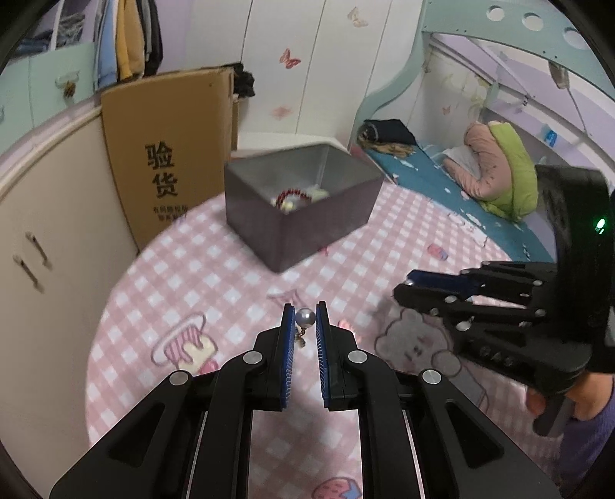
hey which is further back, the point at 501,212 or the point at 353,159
The point at 501,212
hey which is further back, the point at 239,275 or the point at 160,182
The point at 160,182
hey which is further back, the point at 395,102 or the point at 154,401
The point at 395,102
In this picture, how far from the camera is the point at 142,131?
Roughly 0.56 metres
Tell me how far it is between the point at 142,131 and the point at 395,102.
Roughly 1.52 metres
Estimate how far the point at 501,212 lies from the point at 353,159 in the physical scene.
Roughly 1.46 metres
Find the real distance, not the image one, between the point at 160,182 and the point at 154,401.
Roughly 0.88 metres
